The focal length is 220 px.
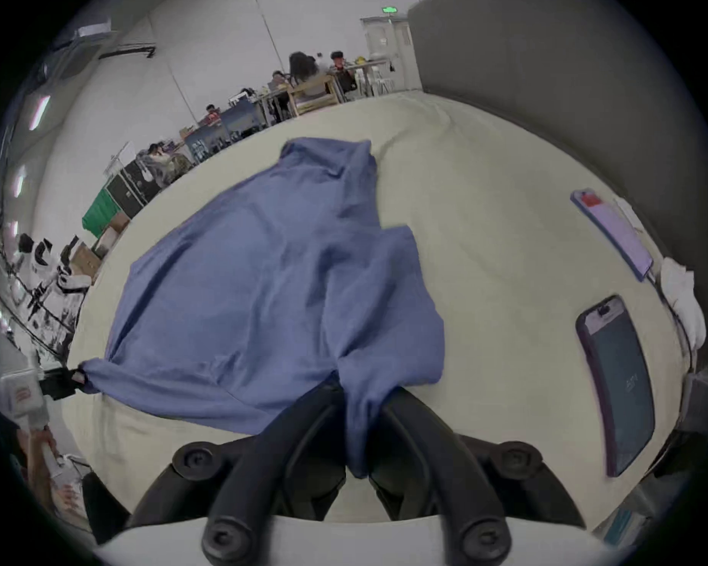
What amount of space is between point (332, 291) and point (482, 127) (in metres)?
0.53

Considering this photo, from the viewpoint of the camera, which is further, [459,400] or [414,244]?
[414,244]

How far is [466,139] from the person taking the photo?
13.29 inches

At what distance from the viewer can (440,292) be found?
174mm

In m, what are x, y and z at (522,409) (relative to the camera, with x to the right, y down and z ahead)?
(0.119, 0.089, 0.105)

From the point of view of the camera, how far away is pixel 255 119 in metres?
2.16

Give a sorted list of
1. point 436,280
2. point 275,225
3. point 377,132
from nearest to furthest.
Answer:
point 436,280 < point 275,225 < point 377,132

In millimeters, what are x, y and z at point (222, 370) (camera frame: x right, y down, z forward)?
(-101, 67, 139)

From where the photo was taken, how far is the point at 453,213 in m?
0.22

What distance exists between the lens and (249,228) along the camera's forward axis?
291 millimetres

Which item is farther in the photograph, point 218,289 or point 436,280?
point 218,289

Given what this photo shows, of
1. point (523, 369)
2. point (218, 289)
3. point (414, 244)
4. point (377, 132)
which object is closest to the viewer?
point (523, 369)

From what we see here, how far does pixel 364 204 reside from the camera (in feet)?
0.82

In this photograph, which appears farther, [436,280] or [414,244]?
[414,244]

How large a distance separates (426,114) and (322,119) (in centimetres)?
42.0

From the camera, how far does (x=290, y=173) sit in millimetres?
346

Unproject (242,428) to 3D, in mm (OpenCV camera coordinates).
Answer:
(-79, 103, 118)

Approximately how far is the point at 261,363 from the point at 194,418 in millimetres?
127

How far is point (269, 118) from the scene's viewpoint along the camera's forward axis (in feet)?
8.21

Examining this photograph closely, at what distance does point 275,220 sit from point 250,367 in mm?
210

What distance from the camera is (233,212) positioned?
13.26 inches

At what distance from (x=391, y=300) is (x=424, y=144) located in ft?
1.17

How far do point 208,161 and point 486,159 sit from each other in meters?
1.35
